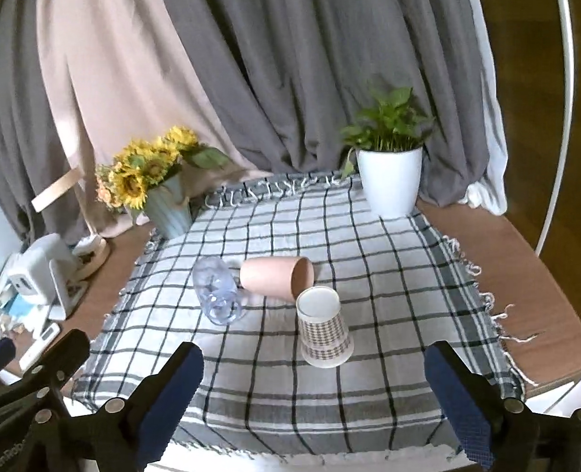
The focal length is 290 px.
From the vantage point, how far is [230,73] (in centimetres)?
59.8

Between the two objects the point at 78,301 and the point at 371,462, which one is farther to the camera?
the point at 78,301

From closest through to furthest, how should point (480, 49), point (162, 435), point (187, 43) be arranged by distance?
point (162, 435), point (480, 49), point (187, 43)

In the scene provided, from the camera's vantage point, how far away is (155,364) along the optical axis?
40.5cm

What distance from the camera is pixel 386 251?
516mm

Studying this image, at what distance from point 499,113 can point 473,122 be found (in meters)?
0.076

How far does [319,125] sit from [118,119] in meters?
0.556

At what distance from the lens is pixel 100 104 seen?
2.079 feet

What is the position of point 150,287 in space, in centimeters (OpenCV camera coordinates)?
(-30.8, 10.5, 57.8)

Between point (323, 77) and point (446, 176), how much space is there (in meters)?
0.353

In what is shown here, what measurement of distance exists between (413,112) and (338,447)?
0.621m

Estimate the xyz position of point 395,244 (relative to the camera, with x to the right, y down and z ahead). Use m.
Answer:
(0.198, 0.013, 0.528)

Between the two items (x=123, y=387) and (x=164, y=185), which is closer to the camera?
(x=123, y=387)

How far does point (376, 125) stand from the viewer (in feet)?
1.722

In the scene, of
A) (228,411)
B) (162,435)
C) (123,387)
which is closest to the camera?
(162,435)

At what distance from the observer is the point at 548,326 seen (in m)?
0.293

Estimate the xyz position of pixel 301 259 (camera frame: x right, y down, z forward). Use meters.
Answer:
(0.017, 0.036, 0.447)

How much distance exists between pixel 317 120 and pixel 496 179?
0.434 m

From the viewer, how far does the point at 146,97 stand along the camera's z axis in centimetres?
66.2

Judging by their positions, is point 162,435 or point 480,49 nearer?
point 162,435

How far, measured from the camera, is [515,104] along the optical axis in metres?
0.406

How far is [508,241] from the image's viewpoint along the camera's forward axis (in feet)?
1.536

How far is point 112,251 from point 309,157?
0.662 m
